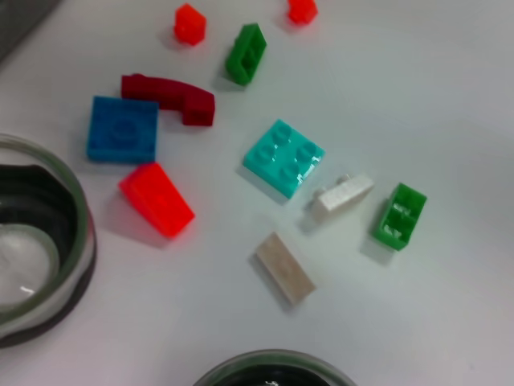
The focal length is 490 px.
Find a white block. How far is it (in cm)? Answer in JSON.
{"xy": [348, 192], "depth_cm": 24.6}
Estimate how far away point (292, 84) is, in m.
0.287
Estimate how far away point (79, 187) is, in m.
0.189
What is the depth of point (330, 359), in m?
0.222
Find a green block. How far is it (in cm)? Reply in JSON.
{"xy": [402, 213], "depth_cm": 25.0}
